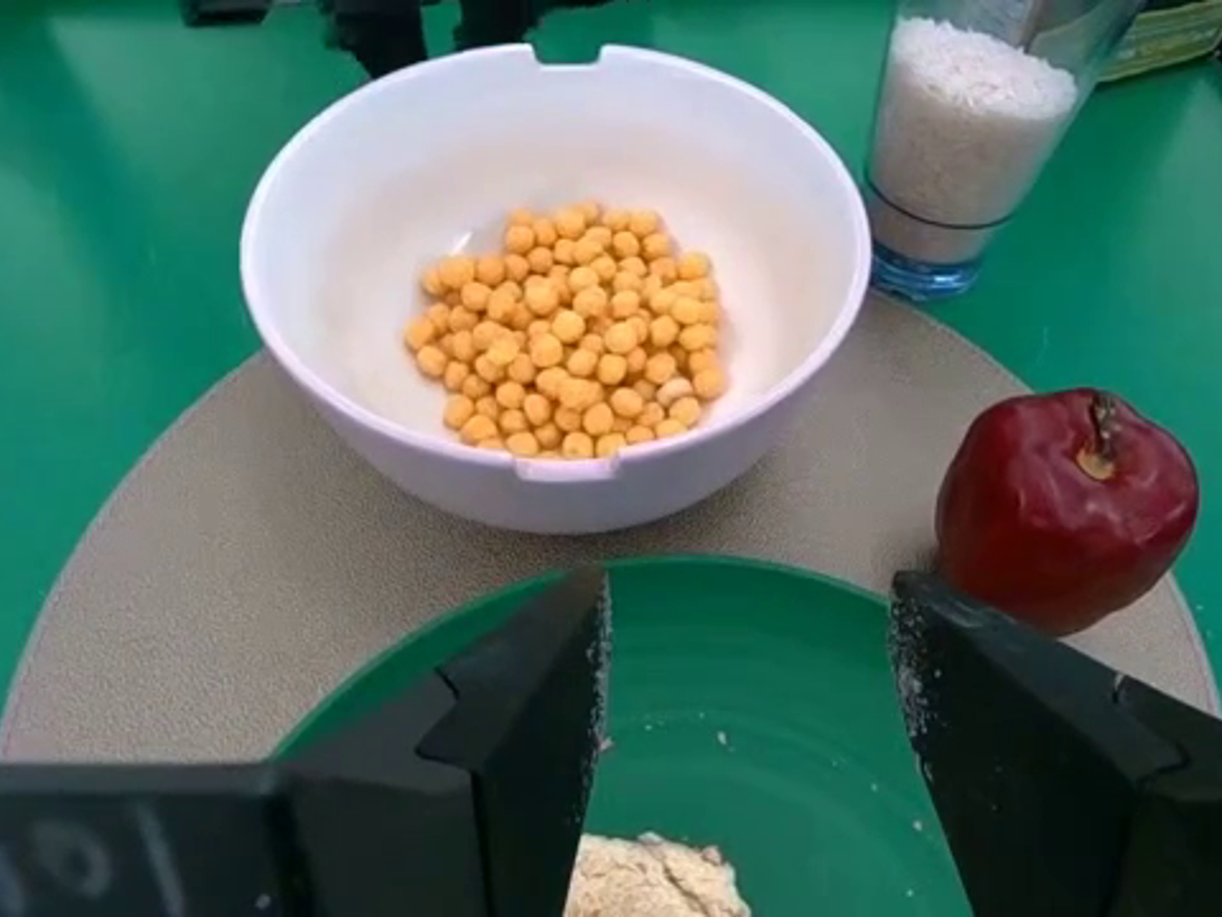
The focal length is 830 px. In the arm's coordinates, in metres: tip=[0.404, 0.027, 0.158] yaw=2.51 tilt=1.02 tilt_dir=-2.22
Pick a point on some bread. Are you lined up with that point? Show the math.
Bread: at (655, 877)
Spot straight below the gripper: (704, 843)
Error right in the picture ≈ -0.013 m
Error up in the picture ≈ -0.008 m
Picture right, in the arm's axes = (cos(yaw), sin(yaw)) = (cos(2.51), sin(2.51)) = (-0.807, 0.590)
Picture up, in the arm's axes = (-sin(yaw), cos(yaw)) = (-0.590, -0.807)
Move = error right · picture right + error up · picture up = -0.013 · (-0.807, 0.590) + (-0.008) · (-0.590, -0.807) = (0.015, -0.001) m
Goal = tip + move = (0.404, 0.027) + (0.015, -0.001) = (0.419, 0.026) m
Distance to move = √(0.015² + (-0.001)²) = 0.015 m
Lined up (within 0.02 m)? 0.015 < 0.02, so yes
